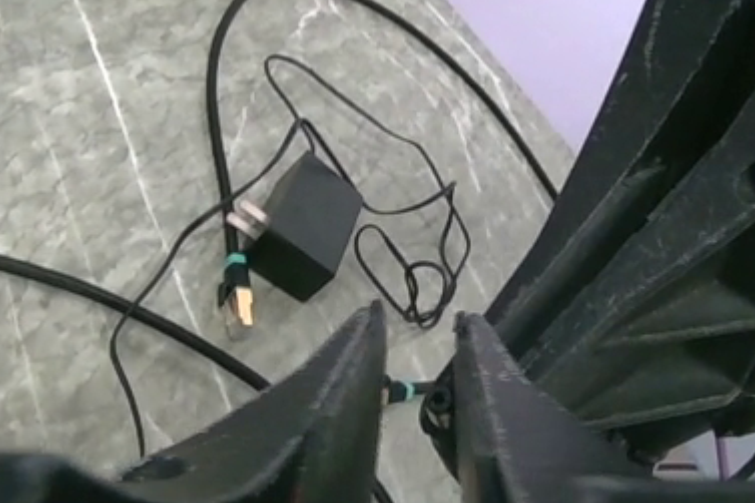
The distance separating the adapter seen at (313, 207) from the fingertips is 27.9 cm.
